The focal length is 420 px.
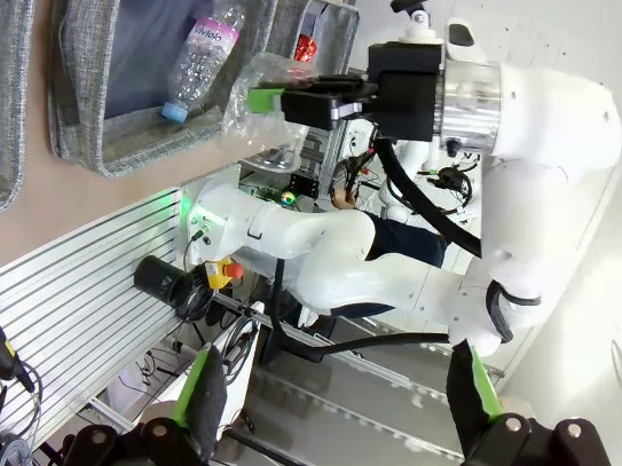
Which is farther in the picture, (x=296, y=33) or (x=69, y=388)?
(x=69, y=388)

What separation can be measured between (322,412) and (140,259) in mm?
3051

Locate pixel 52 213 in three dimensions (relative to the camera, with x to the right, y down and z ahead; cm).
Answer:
(-28.1, -2.3, 39.0)

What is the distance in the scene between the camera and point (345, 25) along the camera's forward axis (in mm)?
801

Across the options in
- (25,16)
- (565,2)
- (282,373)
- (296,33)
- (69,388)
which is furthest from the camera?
(282,373)

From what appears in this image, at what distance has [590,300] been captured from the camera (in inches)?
104.47

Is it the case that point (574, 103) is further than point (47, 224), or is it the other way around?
point (47, 224)

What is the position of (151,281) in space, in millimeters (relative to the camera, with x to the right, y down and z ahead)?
(-328, 97, 810)

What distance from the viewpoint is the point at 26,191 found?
1.139ft

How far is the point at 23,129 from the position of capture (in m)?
0.25

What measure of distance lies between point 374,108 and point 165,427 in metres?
0.31

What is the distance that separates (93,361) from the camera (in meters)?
0.75

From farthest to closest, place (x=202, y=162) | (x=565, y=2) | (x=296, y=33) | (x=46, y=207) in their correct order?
(x=565, y=2), (x=202, y=162), (x=296, y=33), (x=46, y=207)

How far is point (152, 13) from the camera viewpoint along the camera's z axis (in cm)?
40.2

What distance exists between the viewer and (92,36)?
276 millimetres

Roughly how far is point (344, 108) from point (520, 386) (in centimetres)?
392.8

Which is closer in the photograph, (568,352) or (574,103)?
(574,103)

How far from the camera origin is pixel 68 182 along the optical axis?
0.40 meters

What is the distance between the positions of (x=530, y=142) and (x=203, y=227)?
29.14 inches

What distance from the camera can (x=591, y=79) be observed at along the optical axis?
8.848 feet

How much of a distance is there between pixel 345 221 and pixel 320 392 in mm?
3043

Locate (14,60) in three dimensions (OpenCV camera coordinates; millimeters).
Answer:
(-209, -124, 221)

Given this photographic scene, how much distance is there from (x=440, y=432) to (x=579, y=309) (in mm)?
1619
